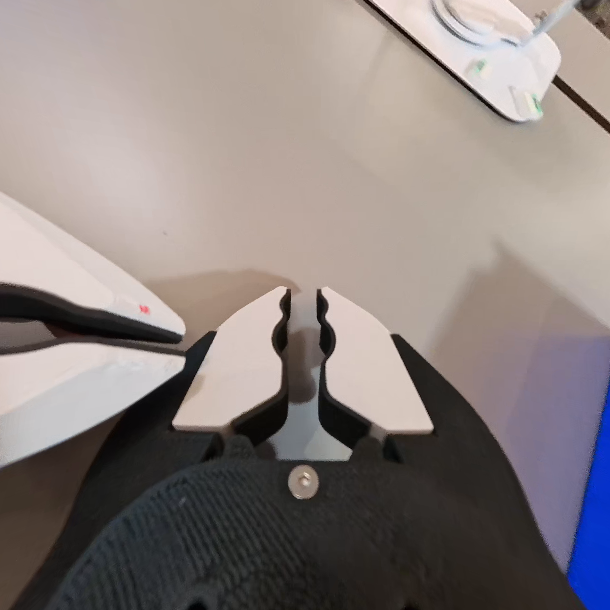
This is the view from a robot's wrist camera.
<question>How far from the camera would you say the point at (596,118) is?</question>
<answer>11.3 in</answer>
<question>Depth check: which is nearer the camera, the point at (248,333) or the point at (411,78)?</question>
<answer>The point at (248,333)</answer>
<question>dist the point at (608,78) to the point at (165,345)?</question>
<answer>22.2 in</answer>
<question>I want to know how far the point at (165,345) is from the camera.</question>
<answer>5.2 in</answer>
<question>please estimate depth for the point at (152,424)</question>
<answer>2.5 in</answer>
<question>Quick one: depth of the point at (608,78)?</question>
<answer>12.4 in</answer>
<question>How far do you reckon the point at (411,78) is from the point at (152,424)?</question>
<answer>12.3 in</answer>
